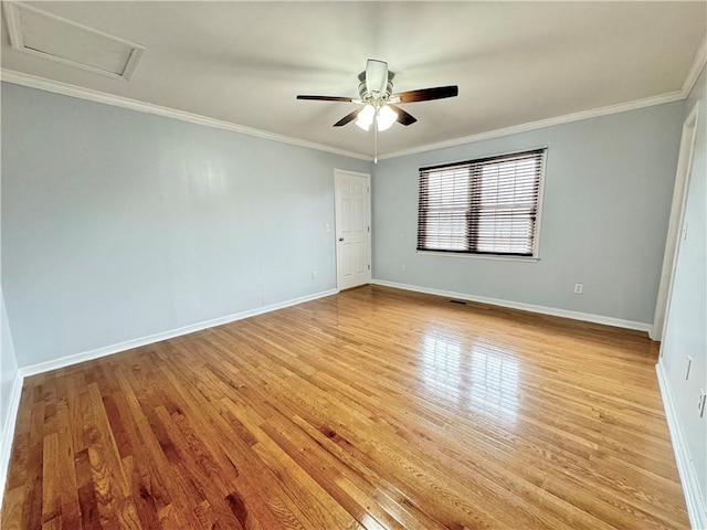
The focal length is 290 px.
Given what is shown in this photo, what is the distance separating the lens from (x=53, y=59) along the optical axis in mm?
2031

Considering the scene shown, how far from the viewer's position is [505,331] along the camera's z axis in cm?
314

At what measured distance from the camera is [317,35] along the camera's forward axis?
5.94 feet

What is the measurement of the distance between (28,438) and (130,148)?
2.44 m

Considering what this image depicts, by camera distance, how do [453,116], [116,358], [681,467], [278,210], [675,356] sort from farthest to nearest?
1. [278,210]
2. [453,116]
3. [116,358]
4. [675,356]
5. [681,467]

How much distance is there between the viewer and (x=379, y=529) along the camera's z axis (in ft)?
3.83

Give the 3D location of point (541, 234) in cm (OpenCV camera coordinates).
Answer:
(238, -38, 362)

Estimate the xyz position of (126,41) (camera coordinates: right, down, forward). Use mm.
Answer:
(-1476, -1454, 1863)

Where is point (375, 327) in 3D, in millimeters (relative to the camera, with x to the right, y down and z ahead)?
(253, 734, 3369)

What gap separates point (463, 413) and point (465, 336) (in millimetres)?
1301

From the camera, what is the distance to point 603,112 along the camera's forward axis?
3.05 m

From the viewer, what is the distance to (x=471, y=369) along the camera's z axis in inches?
94.2

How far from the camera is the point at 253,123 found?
134 inches

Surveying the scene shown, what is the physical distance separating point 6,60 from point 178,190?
54.6 inches

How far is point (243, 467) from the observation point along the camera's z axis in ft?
4.87

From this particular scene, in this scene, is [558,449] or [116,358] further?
[116,358]

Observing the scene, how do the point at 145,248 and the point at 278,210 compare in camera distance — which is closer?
the point at 145,248

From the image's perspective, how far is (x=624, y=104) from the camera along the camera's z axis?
2912 mm

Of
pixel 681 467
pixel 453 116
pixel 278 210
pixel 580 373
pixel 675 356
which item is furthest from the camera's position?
pixel 278 210

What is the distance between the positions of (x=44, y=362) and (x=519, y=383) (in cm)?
396

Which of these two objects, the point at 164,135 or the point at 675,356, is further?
the point at 164,135

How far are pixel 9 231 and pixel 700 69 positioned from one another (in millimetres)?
5431

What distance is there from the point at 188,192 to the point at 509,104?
140 inches
